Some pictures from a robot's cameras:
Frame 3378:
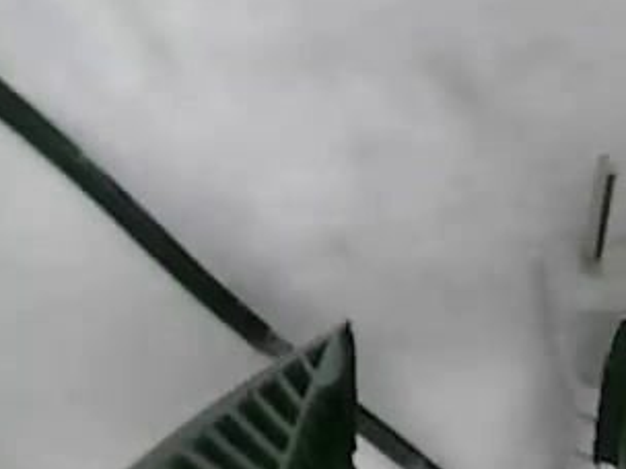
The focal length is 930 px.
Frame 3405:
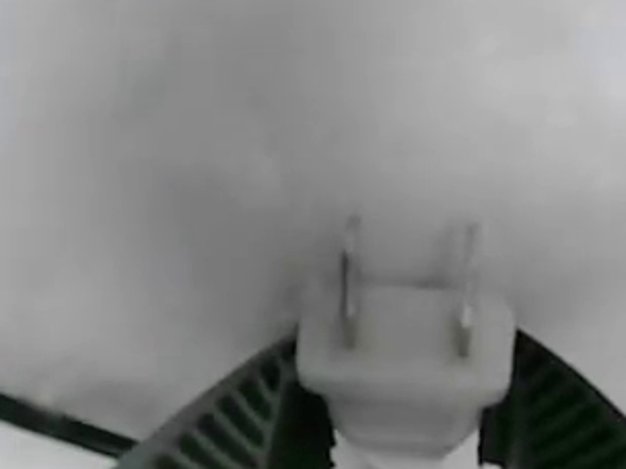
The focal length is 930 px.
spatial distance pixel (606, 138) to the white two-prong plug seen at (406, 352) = 0.034 metres.
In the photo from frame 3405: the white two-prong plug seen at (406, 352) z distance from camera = 0.110 metres.
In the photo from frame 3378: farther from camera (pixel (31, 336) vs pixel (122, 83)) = Pixel (31, 336).
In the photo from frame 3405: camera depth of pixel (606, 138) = 0.094 metres.
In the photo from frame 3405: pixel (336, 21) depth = 0.080 metres.
